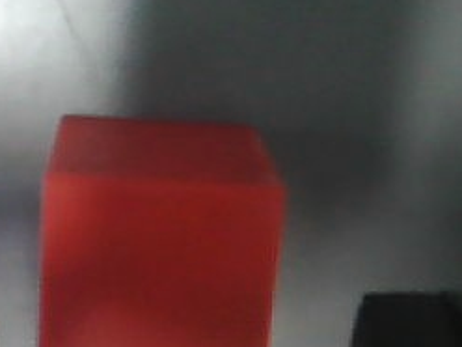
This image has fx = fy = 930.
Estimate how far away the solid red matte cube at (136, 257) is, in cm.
13.2
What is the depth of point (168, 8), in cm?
16.0
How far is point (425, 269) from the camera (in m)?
0.17
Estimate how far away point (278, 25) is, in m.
0.16
